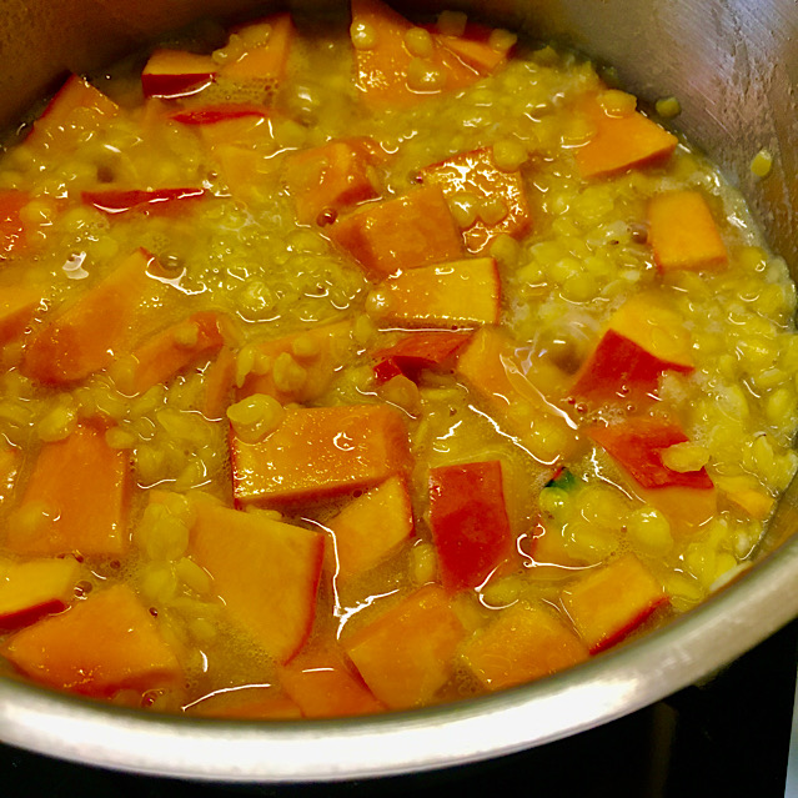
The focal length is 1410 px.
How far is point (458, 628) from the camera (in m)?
0.263
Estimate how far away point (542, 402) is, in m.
0.295
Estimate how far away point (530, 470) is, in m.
0.286
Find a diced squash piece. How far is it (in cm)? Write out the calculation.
Pixel: (321, 455)
Endpoints: (234, 476), (406, 433)
Apparent size = √((406 − 234)² + (476 − 433)²) = 177 px
Actual size ≈ 3.5 cm
Depth = focal length × actual size / apparent size = 1410 × 3.5 / 177 = 27.9 cm
